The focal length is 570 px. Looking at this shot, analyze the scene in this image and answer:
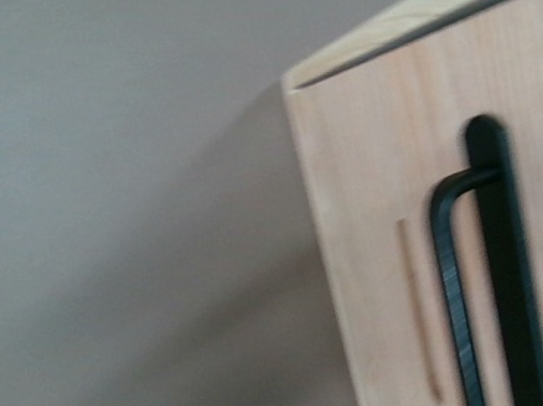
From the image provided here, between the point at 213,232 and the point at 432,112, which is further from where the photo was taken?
the point at 213,232

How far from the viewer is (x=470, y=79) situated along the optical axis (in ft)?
0.714

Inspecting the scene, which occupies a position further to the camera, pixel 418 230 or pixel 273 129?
pixel 273 129

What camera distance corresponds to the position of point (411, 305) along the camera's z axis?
0.339 m

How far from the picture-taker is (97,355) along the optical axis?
429 millimetres

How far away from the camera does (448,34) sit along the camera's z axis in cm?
22.5

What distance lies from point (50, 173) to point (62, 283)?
7.9 cm

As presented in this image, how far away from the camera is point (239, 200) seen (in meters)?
0.456

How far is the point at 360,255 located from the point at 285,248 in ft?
0.277

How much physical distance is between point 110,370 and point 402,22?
32.5 cm

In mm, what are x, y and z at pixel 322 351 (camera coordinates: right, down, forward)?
(44, 129, 482)

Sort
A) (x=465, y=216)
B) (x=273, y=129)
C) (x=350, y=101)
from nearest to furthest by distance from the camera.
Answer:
(x=465, y=216)
(x=350, y=101)
(x=273, y=129)

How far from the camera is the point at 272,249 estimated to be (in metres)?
0.465

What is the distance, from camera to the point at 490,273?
8.63 inches

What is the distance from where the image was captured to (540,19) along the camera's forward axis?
174mm

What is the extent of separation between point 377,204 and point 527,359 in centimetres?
15.2

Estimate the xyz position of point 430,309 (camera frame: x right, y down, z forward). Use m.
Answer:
(0.090, 0.060, 0.311)
